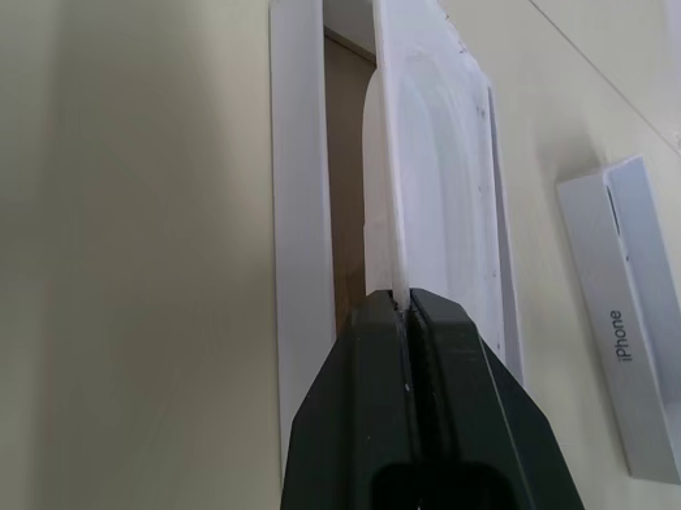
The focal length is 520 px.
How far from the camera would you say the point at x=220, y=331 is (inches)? Looks like 4.9in.
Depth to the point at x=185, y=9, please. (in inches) 5.3in from the camera.
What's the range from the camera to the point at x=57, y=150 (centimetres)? Its depth is about 10.5cm.
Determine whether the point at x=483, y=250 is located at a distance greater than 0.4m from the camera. No
